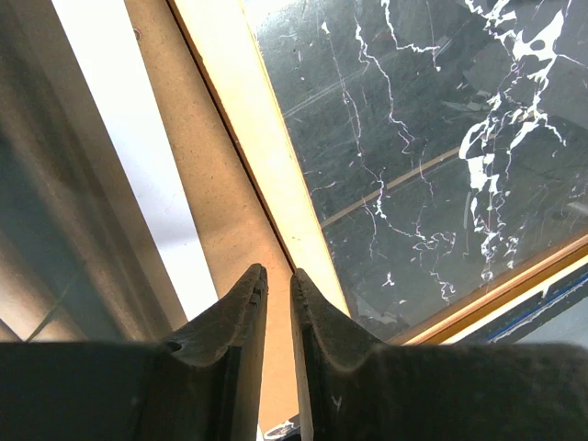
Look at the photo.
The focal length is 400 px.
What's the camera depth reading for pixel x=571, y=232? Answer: Approximately 12.9 inches
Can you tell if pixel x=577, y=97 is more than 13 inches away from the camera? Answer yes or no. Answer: No
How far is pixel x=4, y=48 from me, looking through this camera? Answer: Approximately 3.9 inches
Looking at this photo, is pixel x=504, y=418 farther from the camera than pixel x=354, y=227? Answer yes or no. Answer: No
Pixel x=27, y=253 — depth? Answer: Approximately 5.3 inches
